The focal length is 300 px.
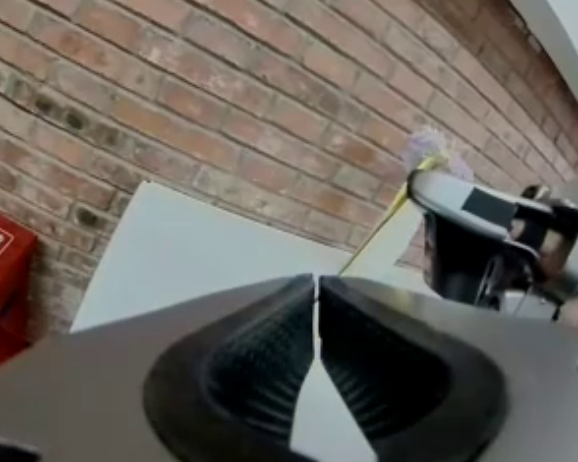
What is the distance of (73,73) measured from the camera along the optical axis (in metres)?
0.39

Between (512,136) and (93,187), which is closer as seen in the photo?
(93,187)

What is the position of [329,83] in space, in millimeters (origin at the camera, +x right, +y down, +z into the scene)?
(72, -263, 484)

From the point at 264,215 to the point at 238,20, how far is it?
0.38 meters

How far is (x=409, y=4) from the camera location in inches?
16.50

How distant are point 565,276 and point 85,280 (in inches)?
31.03

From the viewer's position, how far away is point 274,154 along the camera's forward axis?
0.54 m

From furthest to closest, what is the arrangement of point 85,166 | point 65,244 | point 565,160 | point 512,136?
point 565,160
point 512,136
point 65,244
point 85,166

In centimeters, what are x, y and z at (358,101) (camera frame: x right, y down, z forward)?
(13.4, -24.3, 51.6)

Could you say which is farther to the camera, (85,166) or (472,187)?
(85,166)

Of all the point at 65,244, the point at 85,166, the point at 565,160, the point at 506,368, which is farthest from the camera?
the point at 565,160

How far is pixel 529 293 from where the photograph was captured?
0.692 feet

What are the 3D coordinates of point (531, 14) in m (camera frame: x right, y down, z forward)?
(0.527, -0.421, 0.395)

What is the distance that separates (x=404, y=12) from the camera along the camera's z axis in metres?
0.43

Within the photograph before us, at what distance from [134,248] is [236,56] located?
0.33 m

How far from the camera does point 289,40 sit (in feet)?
1.40

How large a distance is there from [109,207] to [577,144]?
1414 millimetres

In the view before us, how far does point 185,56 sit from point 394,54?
0.39 meters

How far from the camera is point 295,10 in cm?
39.8

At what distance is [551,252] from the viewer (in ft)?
0.59

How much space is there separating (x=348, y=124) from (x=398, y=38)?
0.20m

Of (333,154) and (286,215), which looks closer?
(333,154)

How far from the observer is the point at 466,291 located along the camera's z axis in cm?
25.0
